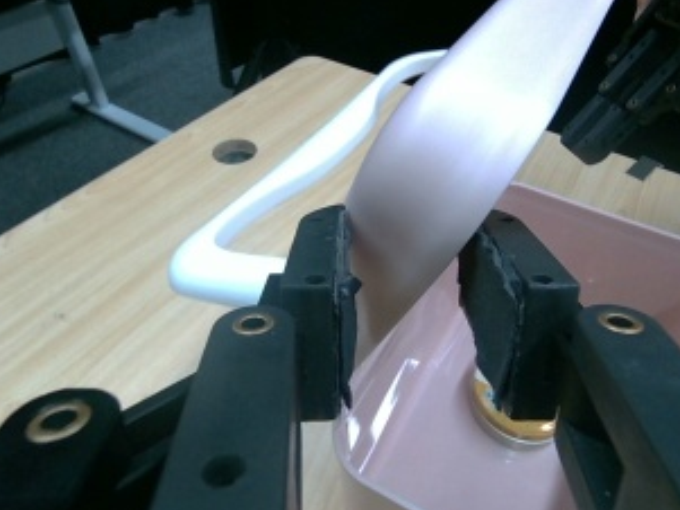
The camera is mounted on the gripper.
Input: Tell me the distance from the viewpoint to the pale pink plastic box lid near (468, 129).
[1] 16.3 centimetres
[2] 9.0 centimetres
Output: 2
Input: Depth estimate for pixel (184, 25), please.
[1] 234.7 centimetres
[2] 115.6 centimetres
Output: 1
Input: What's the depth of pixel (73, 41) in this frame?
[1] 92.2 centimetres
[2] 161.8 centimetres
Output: 2
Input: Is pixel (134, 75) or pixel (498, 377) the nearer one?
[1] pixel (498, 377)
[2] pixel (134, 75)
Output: 1
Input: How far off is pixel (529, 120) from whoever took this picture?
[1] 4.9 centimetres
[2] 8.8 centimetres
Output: 2
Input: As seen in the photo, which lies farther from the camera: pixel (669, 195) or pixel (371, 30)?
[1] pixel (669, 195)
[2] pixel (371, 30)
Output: 2
